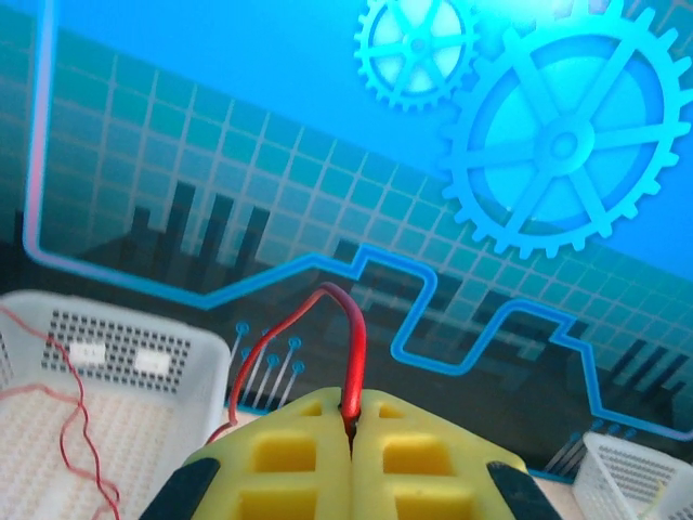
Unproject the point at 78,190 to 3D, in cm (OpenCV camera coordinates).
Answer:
(-29.4, -7.6, 45.8)

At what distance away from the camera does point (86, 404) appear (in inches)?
20.07

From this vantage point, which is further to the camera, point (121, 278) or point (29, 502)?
point (121, 278)

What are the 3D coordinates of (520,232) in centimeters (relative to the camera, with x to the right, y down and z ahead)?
(21.7, -3.4, 52.4)

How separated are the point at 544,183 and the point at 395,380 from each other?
0.34 meters

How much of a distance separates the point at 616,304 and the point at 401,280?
31.6 centimetres

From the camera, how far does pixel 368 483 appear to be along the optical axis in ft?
0.19

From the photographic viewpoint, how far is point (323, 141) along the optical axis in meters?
0.45

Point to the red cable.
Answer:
(353, 330)

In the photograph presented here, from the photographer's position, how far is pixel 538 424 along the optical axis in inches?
27.37

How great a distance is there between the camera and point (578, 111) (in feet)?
1.51

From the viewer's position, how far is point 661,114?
0.47m

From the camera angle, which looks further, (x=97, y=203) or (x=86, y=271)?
(x=86, y=271)

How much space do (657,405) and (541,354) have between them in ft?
0.85

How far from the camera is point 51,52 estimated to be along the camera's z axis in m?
0.40

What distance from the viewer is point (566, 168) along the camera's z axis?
48.9 cm

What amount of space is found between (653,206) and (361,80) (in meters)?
0.40

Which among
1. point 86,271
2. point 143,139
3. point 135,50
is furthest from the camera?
point 86,271

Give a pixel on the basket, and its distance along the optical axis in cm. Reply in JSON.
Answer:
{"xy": [119, 352], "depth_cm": 53.0}
